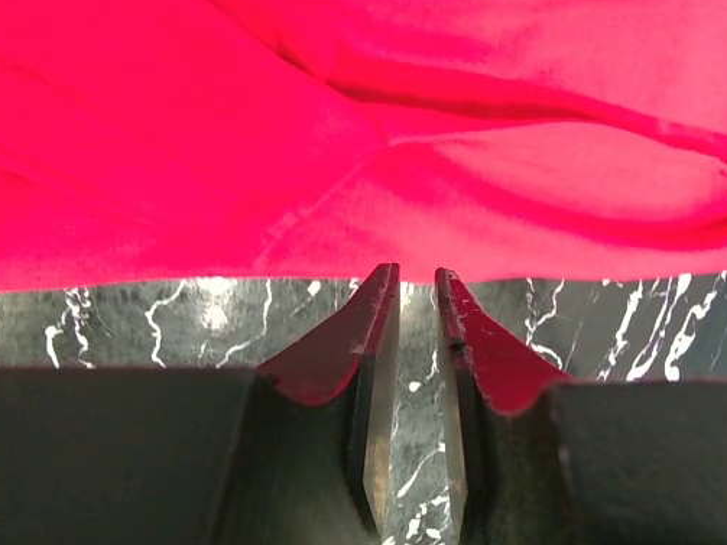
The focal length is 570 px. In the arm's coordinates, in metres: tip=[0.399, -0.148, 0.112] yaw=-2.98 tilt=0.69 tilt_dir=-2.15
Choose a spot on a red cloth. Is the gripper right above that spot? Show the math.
Red cloth: at (243, 64)
Spot straight below the gripper: (317, 189)
Offset right in the picture ~ -0.022 m
Offset up in the picture ~ 0.047 m
Picture right, in the arm's axes = (cos(yaw), sin(yaw)) = (cos(-2.98), sin(-2.98)) = (-0.987, -0.161)
Picture up, in the arm's axes = (-sin(yaw), cos(yaw)) = (0.161, -0.987)
Move = offset right * picture right + offset up * picture up = -0.022 * (-0.987, -0.161) + 0.047 * (0.161, -0.987) = (0.029, -0.043) m
New position = tip + move = (0.399, -0.148) + (0.029, -0.043) = (0.428, -0.191) m
Distance to move = sqrt(0.029**2 + (-0.043)**2) = 0.052 m
Lined up (within 0.02 m)? 0.052 >= 0.02, so no
